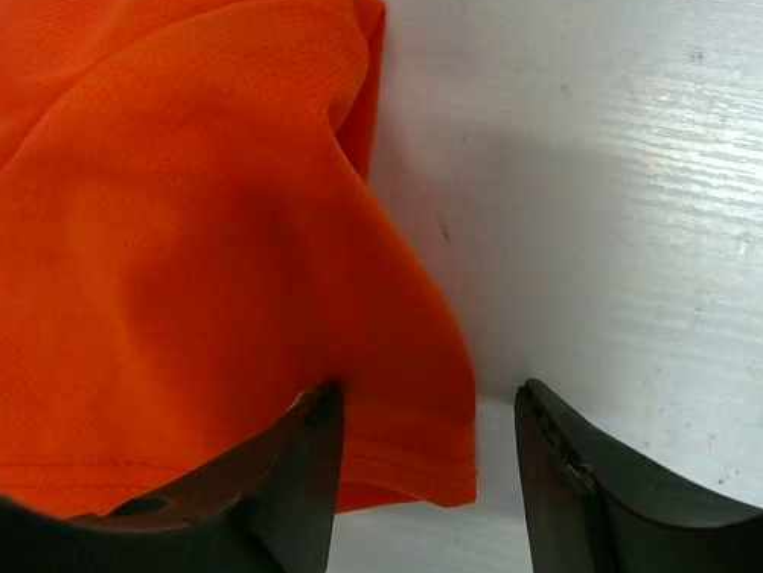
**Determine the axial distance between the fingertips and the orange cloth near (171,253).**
1.0 centimetres

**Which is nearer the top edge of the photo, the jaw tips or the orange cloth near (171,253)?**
the orange cloth near (171,253)

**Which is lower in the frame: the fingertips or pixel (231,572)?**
pixel (231,572)

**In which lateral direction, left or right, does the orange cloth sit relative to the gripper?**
left

